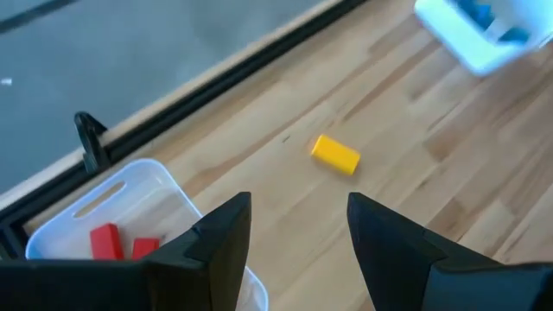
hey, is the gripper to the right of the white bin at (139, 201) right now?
yes
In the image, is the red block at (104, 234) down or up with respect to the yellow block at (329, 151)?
down
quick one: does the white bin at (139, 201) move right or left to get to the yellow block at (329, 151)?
right
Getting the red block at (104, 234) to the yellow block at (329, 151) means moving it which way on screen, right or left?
right
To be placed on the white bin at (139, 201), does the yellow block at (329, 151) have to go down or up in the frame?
down
